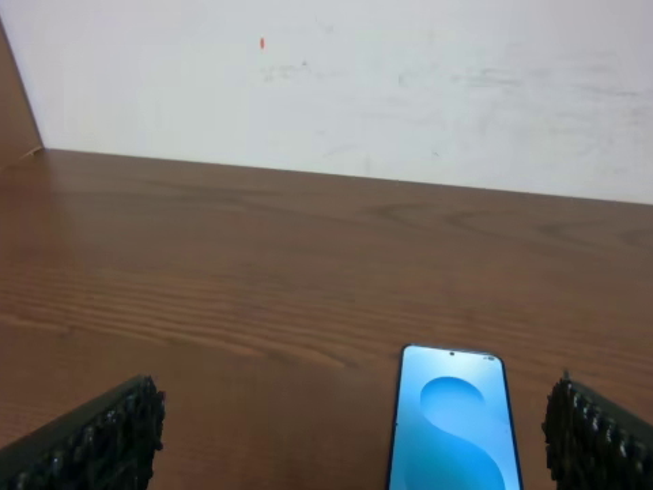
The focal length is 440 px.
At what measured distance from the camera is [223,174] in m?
0.614

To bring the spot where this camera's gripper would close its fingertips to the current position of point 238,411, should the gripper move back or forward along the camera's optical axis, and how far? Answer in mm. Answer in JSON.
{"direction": "forward", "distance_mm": 195}

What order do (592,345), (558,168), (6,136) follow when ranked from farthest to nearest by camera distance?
1. (6,136)
2. (558,168)
3. (592,345)

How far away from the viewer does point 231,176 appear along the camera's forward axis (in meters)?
0.610

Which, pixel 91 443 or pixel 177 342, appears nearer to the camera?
pixel 91 443

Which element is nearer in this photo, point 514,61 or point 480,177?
point 514,61

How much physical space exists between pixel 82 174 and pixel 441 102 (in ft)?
1.581

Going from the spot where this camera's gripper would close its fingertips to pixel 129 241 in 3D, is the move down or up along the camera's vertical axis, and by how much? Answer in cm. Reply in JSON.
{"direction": "up", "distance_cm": 3.7}

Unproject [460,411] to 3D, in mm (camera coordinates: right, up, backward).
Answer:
(86, -107, -277)

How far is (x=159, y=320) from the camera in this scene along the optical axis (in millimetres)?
364

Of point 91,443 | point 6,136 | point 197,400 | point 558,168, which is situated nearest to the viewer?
point 91,443

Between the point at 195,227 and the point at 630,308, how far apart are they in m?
0.437

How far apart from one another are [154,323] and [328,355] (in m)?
0.143

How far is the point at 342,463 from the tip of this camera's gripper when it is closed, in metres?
0.188

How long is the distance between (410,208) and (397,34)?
0.206m

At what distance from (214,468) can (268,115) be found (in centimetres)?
45.5

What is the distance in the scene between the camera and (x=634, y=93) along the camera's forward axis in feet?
1.632

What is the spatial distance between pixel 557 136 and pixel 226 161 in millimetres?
447

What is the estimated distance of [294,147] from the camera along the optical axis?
613 mm

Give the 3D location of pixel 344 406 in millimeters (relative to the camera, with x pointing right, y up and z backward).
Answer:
(12, -107, -292)

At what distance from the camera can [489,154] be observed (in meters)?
0.567

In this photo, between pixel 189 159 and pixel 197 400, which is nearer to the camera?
pixel 197 400

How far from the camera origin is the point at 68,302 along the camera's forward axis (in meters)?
0.383

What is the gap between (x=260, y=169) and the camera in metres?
0.636

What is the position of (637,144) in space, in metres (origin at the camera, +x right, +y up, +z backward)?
(0.391, 0.126, -0.525)

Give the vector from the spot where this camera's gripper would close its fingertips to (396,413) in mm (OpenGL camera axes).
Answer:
(39, -74, -185)

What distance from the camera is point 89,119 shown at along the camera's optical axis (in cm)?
65.2
